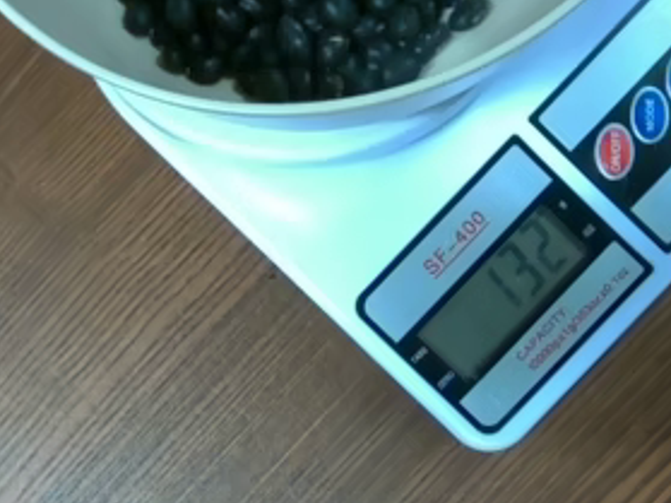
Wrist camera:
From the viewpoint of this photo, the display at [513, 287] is 22.3 cm away.
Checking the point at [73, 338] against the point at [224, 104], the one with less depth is the point at [224, 104].
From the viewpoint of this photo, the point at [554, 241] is 22.3 cm away.
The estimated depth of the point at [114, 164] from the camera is 25.9 cm.
